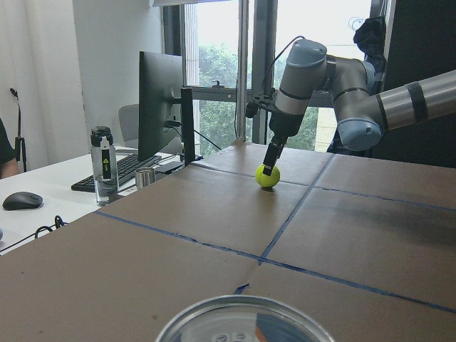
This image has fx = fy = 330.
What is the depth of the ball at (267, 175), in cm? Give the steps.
True span ≈ 6.4 cm
Opposite edges: (255, 175), (279, 175)
Span in the image = 279 - 255 = 24 px
Distance = focal length × true span / span in the image = 330 × 6.4 / 24 = 88.0 cm
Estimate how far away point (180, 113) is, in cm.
127.1
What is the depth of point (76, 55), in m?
2.085
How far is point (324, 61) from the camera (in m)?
0.671
